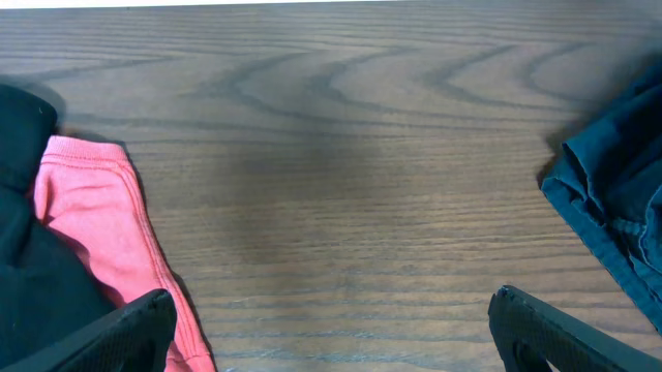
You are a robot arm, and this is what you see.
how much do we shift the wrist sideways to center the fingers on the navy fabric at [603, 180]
Right: 22 cm
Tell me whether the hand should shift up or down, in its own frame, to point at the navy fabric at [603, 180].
Down
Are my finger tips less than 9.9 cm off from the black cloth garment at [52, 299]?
No
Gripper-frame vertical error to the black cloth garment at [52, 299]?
Down: 9 cm
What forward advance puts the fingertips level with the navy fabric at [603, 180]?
17 cm
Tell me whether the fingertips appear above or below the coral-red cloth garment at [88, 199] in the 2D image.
Below
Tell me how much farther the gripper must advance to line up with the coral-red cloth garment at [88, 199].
15 cm
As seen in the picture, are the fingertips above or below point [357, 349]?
Above
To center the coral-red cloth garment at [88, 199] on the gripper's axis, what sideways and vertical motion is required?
Left: 18 cm; down: 5 cm
